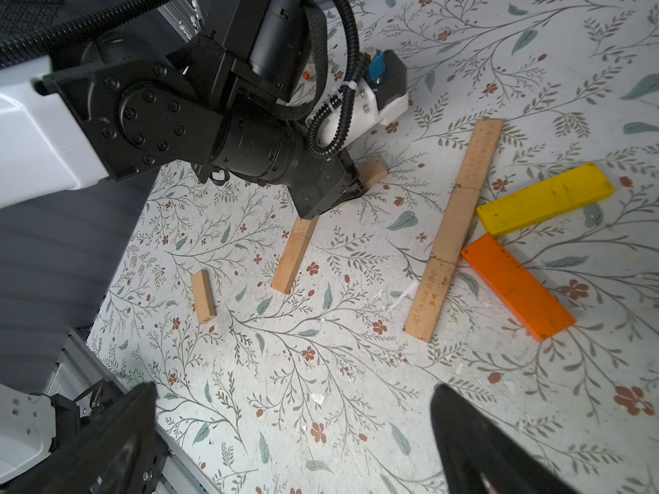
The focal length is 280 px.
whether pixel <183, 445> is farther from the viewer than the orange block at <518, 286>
yes
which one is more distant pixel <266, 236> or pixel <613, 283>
pixel <266, 236>
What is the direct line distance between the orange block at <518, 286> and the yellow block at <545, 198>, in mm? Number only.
79
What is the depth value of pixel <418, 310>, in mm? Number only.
286
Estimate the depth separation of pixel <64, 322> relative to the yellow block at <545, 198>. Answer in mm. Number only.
258
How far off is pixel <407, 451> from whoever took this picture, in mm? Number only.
268
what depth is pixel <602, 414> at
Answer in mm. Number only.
233
